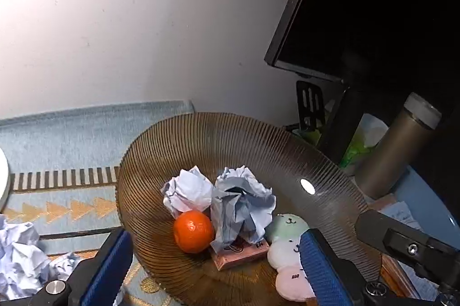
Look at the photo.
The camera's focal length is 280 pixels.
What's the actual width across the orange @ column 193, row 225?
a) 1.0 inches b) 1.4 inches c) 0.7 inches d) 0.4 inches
b

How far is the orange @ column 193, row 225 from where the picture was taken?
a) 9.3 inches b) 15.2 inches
a

